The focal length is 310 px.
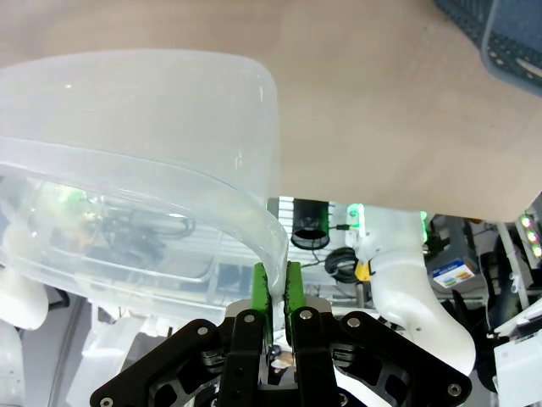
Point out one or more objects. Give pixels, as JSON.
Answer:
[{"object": "thin wall", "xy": [273, 255]}]

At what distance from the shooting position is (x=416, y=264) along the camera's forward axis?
0.498 meters

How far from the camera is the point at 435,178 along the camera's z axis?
0.388 metres

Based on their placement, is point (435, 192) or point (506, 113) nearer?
point (506, 113)

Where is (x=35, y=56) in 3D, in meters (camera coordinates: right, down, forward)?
(-0.302, -0.196, 0.271)

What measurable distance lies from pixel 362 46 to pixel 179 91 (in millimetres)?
189

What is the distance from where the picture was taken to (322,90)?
1.009ft

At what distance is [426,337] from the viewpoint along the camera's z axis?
416 mm

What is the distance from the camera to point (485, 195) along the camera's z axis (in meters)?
0.400

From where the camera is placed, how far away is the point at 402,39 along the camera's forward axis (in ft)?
0.816

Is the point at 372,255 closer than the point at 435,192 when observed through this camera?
No

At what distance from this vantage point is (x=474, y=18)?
6.49 inches

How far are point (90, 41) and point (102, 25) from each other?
0.028m

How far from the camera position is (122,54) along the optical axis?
0.268 metres

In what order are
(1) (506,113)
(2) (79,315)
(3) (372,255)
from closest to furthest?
1. (1) (506,113)
2. (3) (372,255)
3. (2) (79,315)

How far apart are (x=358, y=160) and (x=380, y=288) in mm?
249

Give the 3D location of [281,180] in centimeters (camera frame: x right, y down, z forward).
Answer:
(1.4, -4.1, 42.2)

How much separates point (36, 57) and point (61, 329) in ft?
11.398
